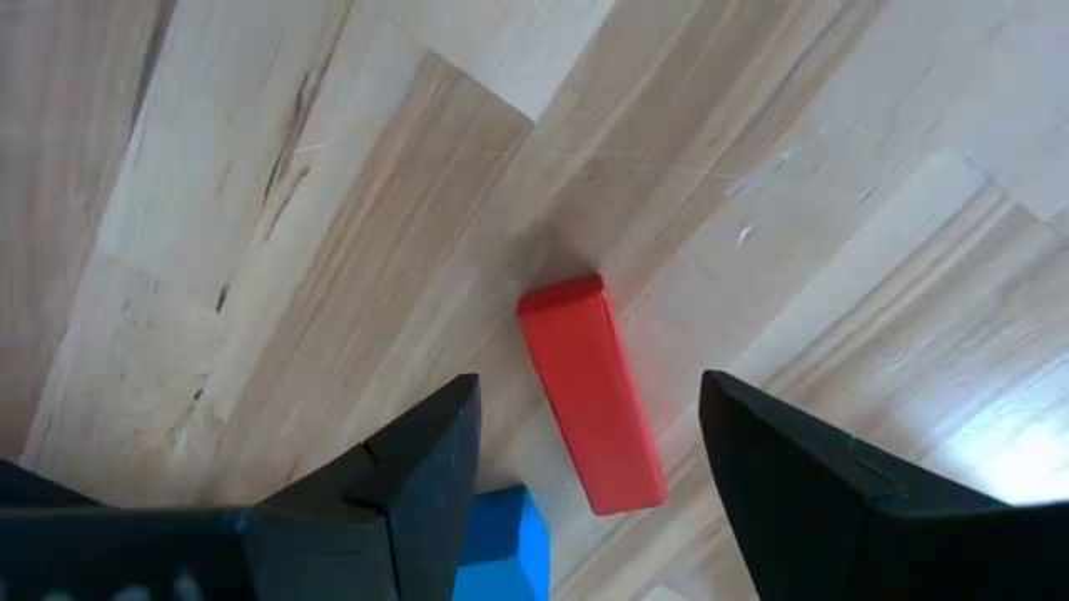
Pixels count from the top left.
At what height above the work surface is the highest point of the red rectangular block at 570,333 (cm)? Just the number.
2
